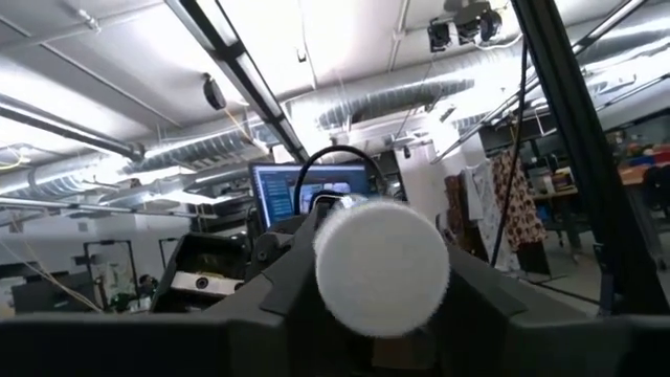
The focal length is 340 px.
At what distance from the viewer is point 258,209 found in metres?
1.148

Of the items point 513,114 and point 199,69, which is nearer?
point 199,69

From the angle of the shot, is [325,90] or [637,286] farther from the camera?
[325,90]

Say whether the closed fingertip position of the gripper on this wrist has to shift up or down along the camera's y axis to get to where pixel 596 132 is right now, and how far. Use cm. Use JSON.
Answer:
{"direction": "up", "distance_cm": 8.9}

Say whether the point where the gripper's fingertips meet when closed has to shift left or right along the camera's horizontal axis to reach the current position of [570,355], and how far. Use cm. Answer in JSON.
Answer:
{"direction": "right", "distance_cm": 2.1}

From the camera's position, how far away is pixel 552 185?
14.861ft

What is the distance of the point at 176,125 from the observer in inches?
165.86

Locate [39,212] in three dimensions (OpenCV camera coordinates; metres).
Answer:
(-3.969, 0.268, 4.458)

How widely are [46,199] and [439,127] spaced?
18.793 feet

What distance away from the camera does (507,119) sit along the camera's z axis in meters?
5.212

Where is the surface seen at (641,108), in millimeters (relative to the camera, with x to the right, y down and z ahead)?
(4245, -1168, 4689)

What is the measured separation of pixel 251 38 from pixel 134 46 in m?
0.982

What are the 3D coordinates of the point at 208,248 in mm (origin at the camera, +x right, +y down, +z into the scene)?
(-77, 34, 201)

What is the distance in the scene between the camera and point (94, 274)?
13.358ft

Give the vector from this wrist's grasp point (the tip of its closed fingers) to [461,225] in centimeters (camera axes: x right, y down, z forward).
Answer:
(183.3, 48.4, 494.4)

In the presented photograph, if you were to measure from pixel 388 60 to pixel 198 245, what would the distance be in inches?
158.66

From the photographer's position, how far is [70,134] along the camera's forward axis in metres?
3.494

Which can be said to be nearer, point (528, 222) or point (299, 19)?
point (299, 19)

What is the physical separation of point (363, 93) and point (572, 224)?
319.6cm

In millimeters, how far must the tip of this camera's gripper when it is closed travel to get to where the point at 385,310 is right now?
45

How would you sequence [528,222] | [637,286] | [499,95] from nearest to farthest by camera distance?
1. [637,286]
2. [528,222]
3. [499,95]

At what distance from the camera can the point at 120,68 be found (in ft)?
9.976

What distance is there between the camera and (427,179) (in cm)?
532.5

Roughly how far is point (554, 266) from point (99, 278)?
5512 mm

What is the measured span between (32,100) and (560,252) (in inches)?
248.30

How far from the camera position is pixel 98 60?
9.449 feet

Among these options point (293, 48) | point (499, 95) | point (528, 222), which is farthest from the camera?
point (499, 95)
